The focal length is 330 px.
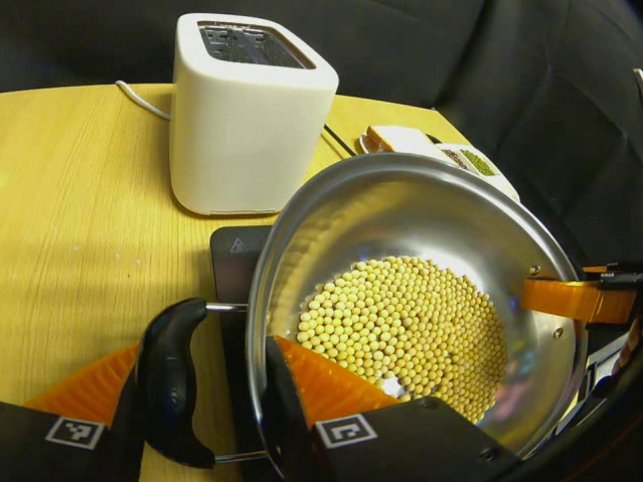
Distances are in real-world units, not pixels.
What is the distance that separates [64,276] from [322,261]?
21.8 cm

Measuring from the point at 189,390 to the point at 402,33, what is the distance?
85.4 centimetres

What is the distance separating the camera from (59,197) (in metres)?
0.254

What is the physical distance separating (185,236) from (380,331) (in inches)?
7.93

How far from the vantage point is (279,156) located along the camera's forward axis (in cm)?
26.3

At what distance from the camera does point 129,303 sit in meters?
0.232

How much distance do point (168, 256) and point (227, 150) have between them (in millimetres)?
123

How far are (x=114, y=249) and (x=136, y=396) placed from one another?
0.218m

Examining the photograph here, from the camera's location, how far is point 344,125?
0.472m

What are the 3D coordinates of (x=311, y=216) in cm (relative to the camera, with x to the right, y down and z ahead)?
(-0.6, -1.5, 18.4)

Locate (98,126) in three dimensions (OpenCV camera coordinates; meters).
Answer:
(-0.288, -0.172, 0.331)

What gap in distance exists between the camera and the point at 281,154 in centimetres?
26.3

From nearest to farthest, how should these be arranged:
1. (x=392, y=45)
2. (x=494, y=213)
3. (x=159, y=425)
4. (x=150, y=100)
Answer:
(x=159, y=425) < (x=494, y=213) < (x=150, y=100) < (x=392, y=45)

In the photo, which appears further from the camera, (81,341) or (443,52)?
(443,52)

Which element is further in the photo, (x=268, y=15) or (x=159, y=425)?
(x=268, y=15)

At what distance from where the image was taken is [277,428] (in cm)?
8.6

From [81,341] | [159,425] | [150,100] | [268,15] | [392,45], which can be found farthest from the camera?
[392,45]

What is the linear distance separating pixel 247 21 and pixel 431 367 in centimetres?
42.4

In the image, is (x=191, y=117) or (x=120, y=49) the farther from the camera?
(x=120, y=49)

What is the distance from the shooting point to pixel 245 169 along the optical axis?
26.4 cm

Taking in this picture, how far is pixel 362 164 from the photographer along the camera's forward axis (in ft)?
0.677

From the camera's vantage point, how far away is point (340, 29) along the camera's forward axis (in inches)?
22.41

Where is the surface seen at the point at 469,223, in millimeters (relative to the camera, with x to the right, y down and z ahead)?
(135, -12, 270)
